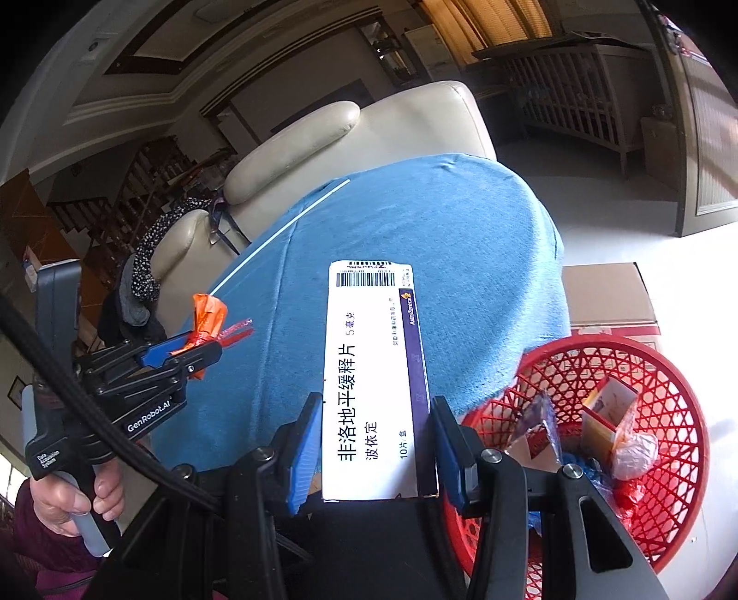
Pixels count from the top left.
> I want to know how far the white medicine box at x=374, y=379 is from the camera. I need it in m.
Roughly 0.118 m.
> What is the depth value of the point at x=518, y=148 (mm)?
Roughly 1789 mm.
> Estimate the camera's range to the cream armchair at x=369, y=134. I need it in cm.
Roughly 71.2 cm.
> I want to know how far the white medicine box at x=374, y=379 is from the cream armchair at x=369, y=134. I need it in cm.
Roughly 84.0 cm.
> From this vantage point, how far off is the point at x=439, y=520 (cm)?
Roughly 18.4 cm.
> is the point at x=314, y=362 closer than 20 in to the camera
Yes.
